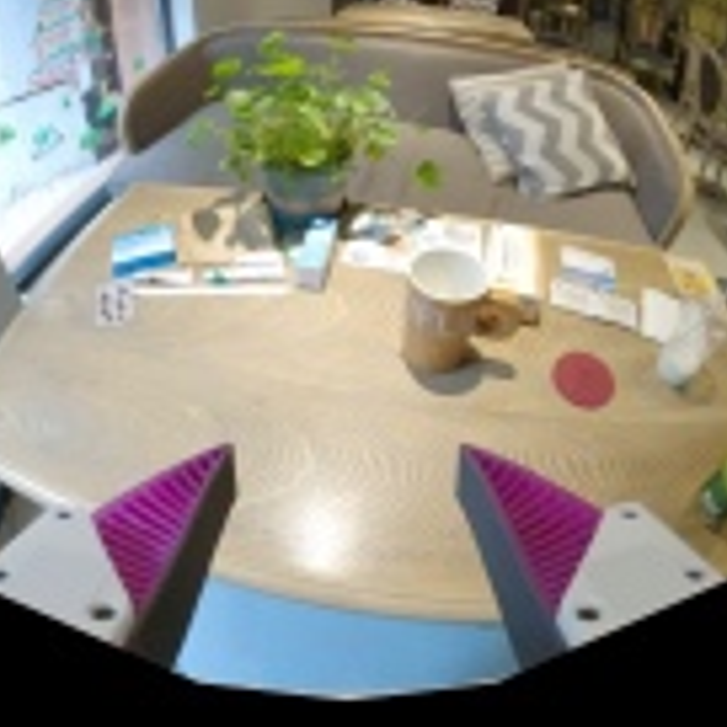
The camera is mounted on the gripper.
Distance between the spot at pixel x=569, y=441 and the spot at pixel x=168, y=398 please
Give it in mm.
About 468 millimeters

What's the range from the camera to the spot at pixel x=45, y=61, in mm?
About 923 millimeters

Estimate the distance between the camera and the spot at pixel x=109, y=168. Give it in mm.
About 1420 millimeters

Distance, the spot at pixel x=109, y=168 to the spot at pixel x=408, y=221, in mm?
About 1292 millimeters

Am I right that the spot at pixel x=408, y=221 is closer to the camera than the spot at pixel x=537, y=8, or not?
Yep

